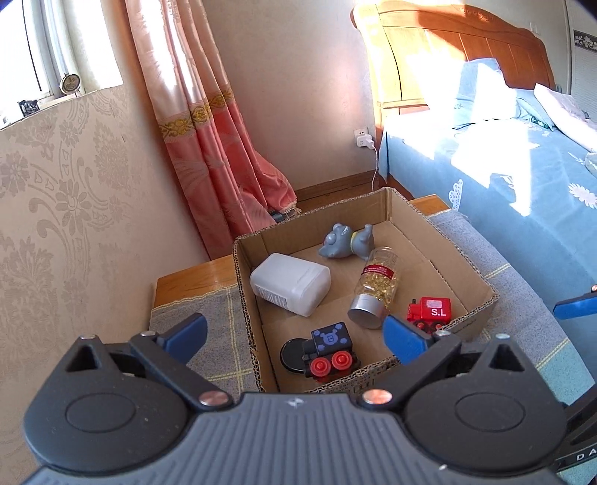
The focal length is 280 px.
* **distance between the blue floral sheet at (522, 179) and the white plastic bottle at (291, 289):** 84.4 cm
* **viewer distance to the grey toy animal at (347, 243):** 37.5 cm
* **the red toy train at (429, 312) ↔ the white charger at (362, 140) distance:** 132.8 cm
* **pixel (472, 53) camera distance:** 102.0 cm
* **the white plastic bottle at (291, 289) depth value:** 31.3 cm
* **the white charger at (362, 140) depth:** 139.8 cm
